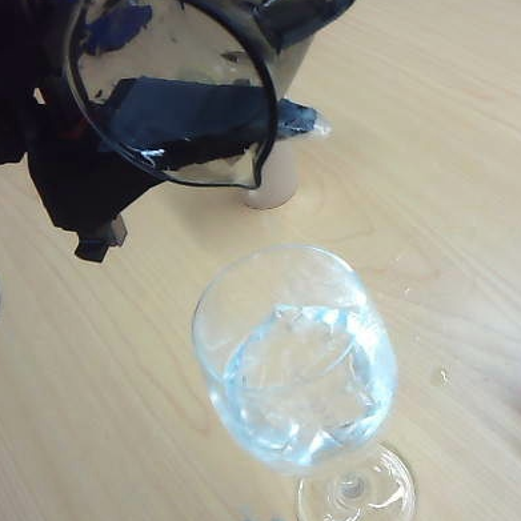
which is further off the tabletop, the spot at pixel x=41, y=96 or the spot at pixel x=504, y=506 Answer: The spot at pixel x=41, y=96
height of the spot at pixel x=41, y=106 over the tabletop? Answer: 0.271 m
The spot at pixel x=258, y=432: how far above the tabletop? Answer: 0.161 m
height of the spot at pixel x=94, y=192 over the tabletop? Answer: 0.247 m
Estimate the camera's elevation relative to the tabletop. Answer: 0.371 m
